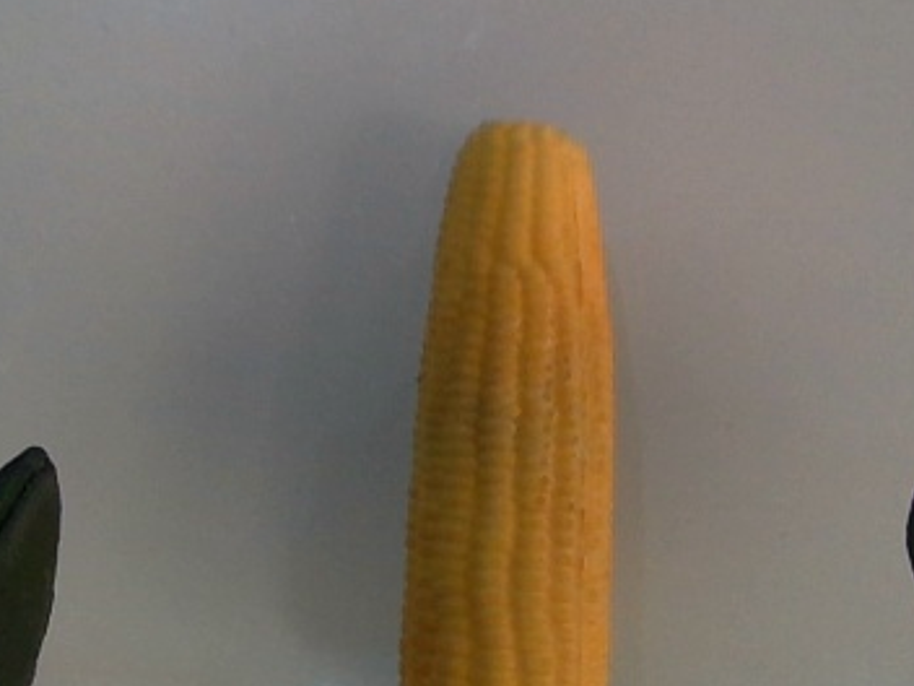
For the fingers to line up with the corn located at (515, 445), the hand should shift 0.018 metres to the right.
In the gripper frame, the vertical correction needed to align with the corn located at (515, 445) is 0.084 metres down.
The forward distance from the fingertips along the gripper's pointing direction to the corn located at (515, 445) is 0.107 metres.
